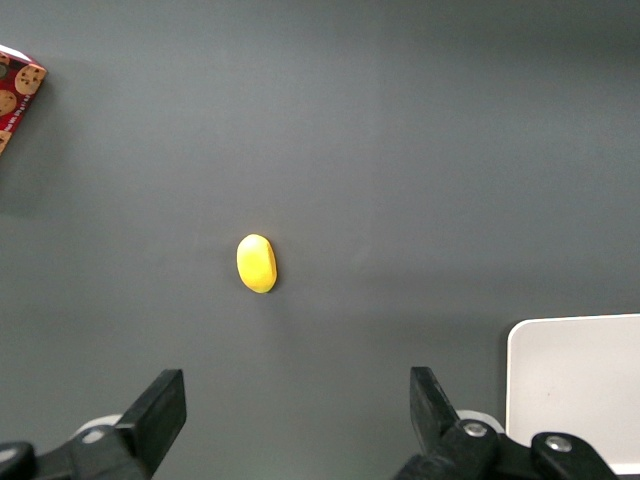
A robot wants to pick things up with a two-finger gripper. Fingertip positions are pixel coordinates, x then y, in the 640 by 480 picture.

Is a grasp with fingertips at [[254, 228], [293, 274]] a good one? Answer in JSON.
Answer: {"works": false, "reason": "slips"}

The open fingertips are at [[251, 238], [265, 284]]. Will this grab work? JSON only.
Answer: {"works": false, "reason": "too_narrow"}

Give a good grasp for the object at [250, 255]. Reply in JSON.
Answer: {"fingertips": [[234, 267], [283, 258]]}

